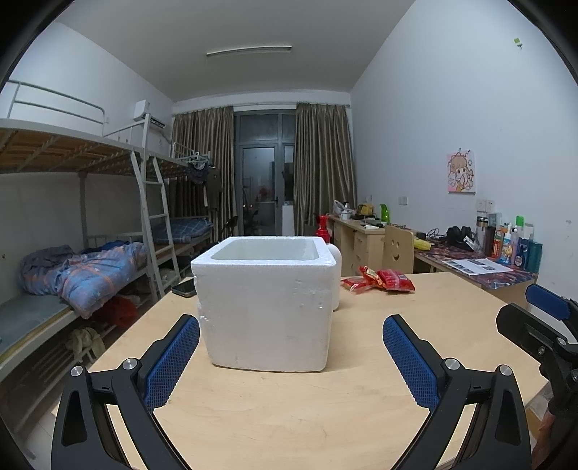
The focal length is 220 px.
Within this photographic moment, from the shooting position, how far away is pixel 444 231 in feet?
4.711

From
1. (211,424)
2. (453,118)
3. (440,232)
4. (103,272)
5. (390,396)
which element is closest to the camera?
(211,424)

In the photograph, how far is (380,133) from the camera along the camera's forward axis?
8.024 ft

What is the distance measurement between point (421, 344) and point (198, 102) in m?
4.673

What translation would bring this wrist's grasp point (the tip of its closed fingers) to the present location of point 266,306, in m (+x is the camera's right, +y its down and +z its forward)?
(-0.028, 0.029, 0.123)

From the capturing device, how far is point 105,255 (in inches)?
43.58

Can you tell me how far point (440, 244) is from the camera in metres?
1.162

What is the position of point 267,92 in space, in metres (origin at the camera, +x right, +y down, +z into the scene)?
(-0.432, -2.928, 3.313)

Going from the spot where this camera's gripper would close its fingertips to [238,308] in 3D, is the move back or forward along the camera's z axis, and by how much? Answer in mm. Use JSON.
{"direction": "forward", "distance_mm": 125}

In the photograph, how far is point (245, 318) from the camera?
258 millimetres

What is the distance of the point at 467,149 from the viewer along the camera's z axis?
1.034m

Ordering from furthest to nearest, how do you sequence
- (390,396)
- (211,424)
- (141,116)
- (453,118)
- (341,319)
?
1. (141,116)
2. (453,118)
3. (341,319)
4. (390,396)
5. (211,424)

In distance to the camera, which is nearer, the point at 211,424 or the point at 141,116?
the point at 211,424

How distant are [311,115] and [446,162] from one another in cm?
284.8

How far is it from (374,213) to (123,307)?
3.096 metres

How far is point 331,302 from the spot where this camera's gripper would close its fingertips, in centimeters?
13.4

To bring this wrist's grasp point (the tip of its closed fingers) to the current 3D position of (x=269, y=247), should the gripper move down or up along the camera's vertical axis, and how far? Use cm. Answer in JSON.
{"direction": "up", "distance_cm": 4.3}

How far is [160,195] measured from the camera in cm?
331.3

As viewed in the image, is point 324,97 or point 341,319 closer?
point 341,319

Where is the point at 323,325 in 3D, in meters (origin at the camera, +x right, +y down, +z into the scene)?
(0.040, 0.089, 0.259)

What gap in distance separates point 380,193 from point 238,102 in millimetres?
2972

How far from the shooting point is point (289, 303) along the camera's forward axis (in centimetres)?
25.2

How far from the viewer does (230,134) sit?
11.254 ft

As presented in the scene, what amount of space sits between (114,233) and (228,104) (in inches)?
115.58

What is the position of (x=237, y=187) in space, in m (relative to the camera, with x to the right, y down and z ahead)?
(-0.947, -1.155, 3.782)

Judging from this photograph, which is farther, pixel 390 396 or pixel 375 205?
pixel 375 205

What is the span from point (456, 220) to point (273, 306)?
5.340 feet
